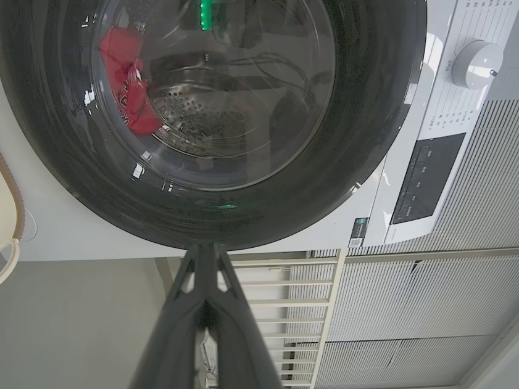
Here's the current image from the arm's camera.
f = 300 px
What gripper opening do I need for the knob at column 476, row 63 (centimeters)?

About 5.4 centimeters.

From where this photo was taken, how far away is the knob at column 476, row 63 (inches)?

The camera is 14.0 inches from the knob at column 476, row 63.

